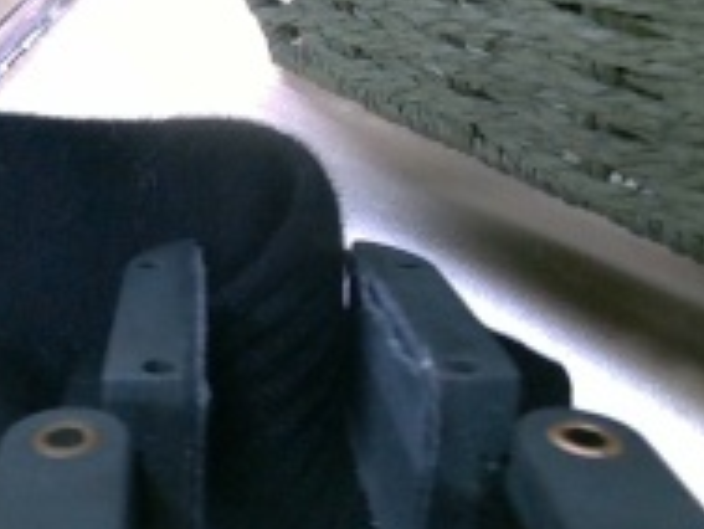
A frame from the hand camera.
How far is the spot at (184,385) from me, looking through this camera (centimetres)?
7.0 cm
Of the two, the spot at (620,247) and the spot at (292,460), which one is farther back?
the spot at (620,247)
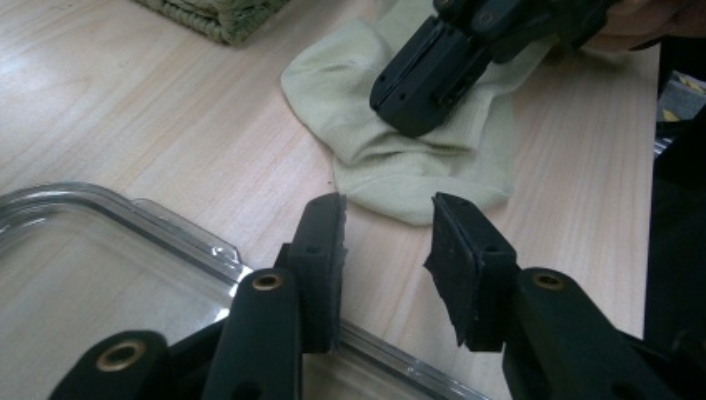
How far is the spot at (538,32) from me, looking through this camera (centimetres)?
12.2 cm
Of the two, the spot at (671,320) and the spot at (233,150), which one is farther back?
the spot at (671,320)
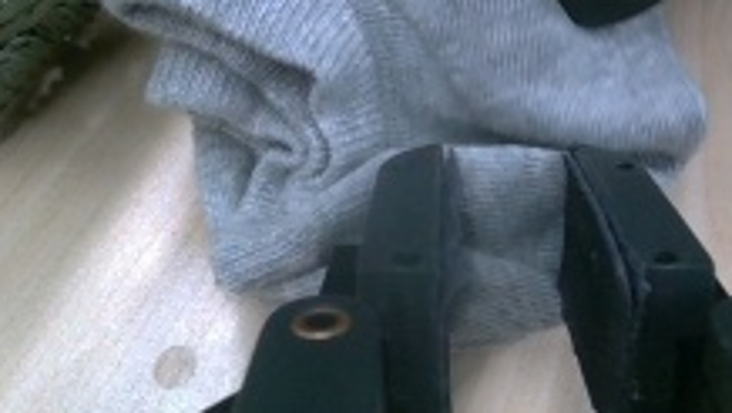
How far is the spot at (293,169) from me, looking through this camera (centimetres)?
9.5 cm
Of the two, the spot at (142,226) and the spot at (485,125), which one is farther back?
the spot at (142,226)
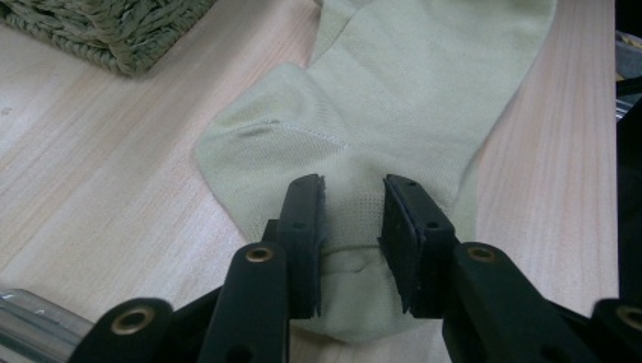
How far is the spot at (100,251) from me, looking through this camera (centimetres)?
10.4 cm
Of the two, the spot at (556,170) and the spot at (503,262), which one is farther back?
the spot at (556,170)
